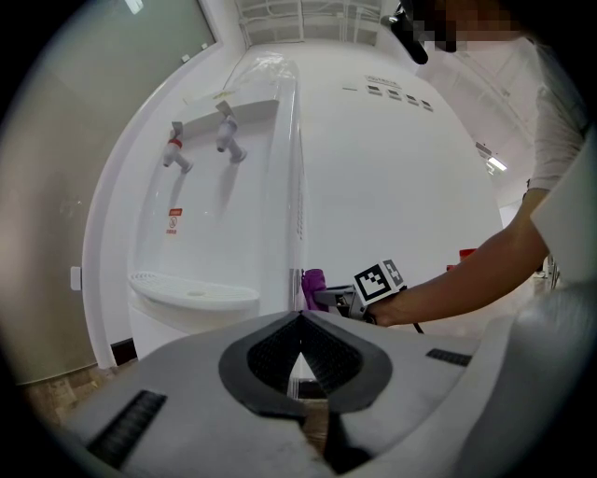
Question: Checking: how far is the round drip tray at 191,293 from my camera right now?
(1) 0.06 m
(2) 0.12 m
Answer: (2) 0.12 m

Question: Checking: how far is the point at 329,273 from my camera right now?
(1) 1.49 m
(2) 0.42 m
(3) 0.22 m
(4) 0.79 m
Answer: (2) 0.42 m

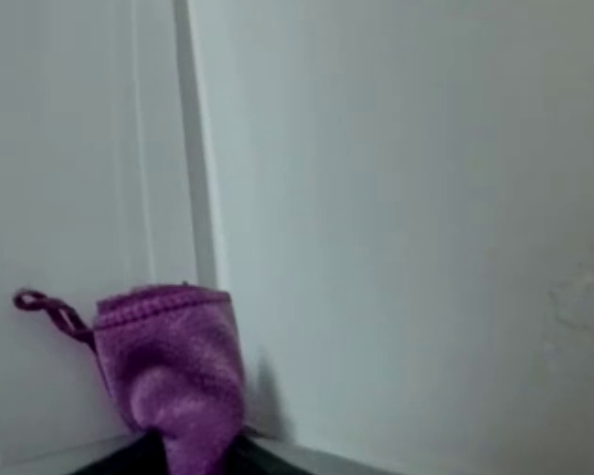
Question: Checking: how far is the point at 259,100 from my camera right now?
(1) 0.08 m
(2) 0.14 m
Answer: (2) 0.14 m

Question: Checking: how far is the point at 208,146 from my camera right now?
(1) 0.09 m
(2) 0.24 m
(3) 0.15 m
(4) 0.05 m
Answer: (3) 0.15 m

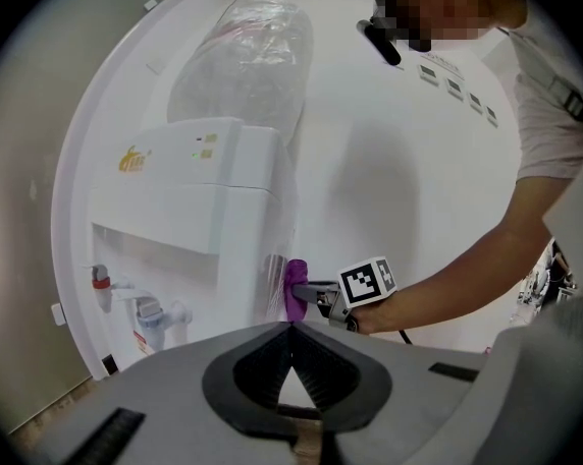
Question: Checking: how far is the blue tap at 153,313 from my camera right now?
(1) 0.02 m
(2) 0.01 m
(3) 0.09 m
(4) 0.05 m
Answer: (3) 0.09 m

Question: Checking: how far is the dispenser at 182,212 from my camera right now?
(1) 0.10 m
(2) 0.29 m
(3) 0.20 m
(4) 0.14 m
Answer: (1) 0.10 m

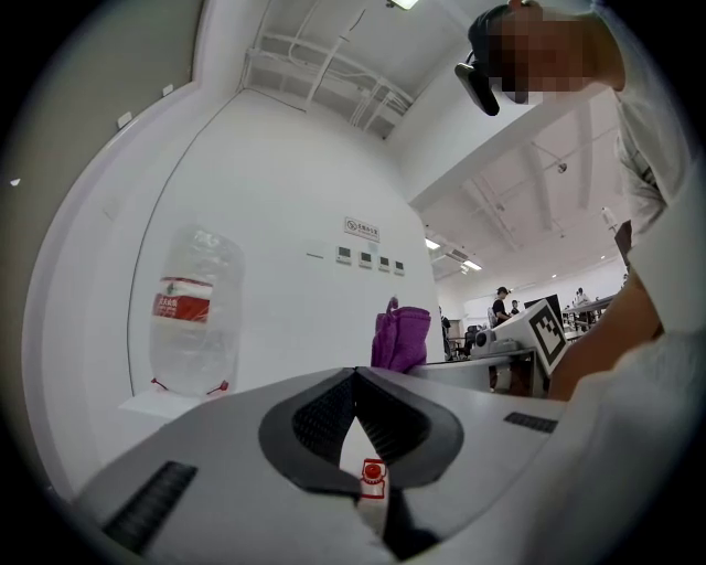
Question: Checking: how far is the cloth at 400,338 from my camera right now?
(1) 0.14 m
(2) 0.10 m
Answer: (1) 0.14 m

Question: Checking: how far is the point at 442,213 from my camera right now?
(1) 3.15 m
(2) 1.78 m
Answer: (1) 3.15 m

